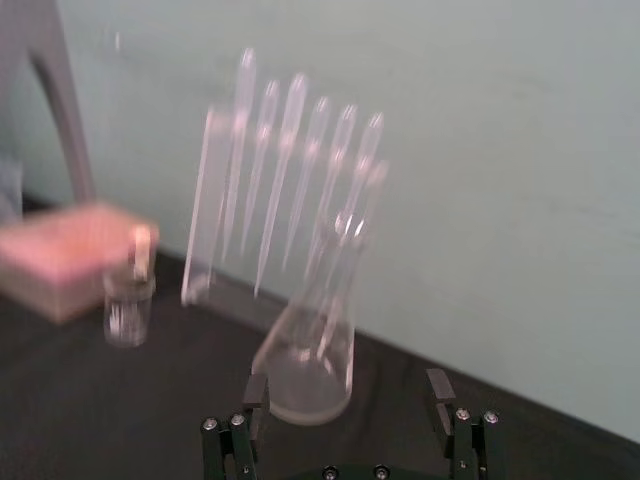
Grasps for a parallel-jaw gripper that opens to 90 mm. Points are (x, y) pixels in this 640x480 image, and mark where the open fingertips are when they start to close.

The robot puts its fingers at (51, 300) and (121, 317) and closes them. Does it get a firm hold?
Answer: No

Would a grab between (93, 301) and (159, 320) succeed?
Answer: Yes

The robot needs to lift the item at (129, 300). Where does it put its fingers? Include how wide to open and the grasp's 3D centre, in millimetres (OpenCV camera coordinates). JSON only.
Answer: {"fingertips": [[88, 310], [165, 309]], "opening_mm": 60, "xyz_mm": [-168, 55, 337]}

